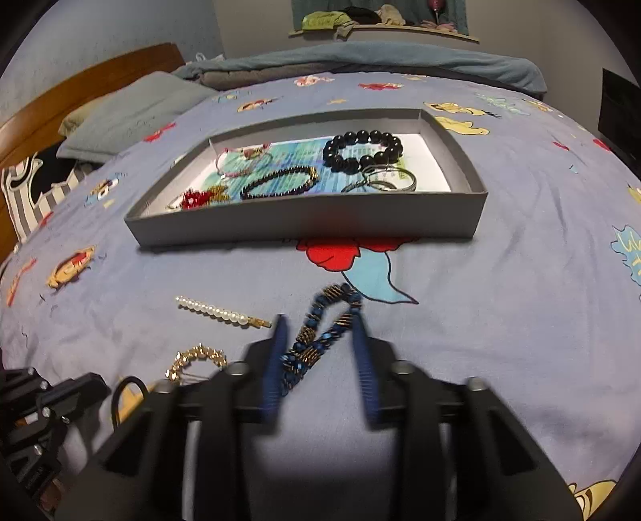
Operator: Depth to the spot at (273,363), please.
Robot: Around 7.9 cm.
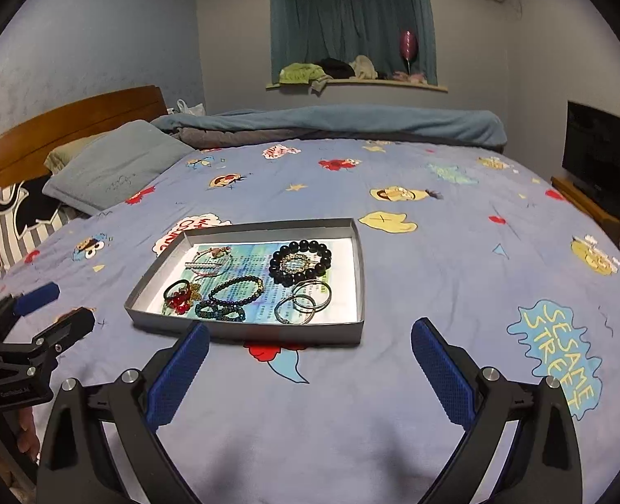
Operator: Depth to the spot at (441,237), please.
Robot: Around 36.1 cm.
